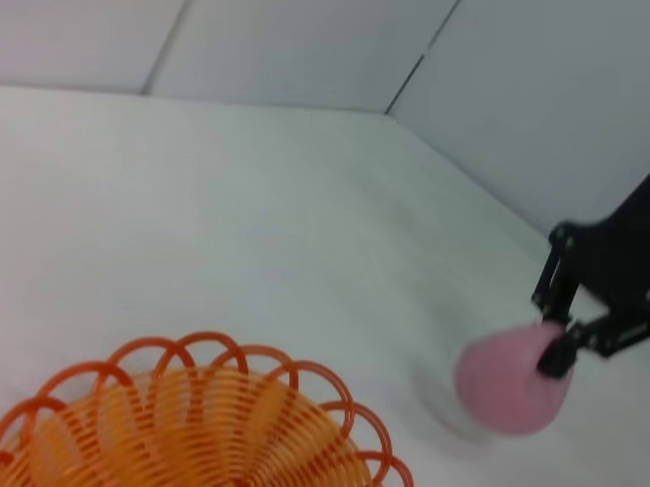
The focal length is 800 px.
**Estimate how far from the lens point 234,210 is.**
55.1 centimetres

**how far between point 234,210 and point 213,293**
10.9 centimetres

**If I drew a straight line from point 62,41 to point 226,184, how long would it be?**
13.9 centimetres

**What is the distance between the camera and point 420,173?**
83.8 centimetres

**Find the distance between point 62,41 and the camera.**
53.2 centimetres

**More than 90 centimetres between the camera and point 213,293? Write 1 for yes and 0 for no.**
0

